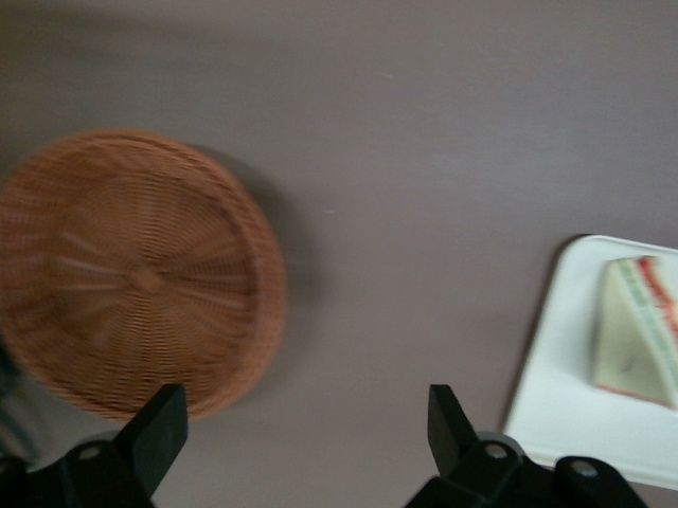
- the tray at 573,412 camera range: 46 cm.
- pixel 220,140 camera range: 41 cm.
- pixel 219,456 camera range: 49 cm.
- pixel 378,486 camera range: 49 cm.
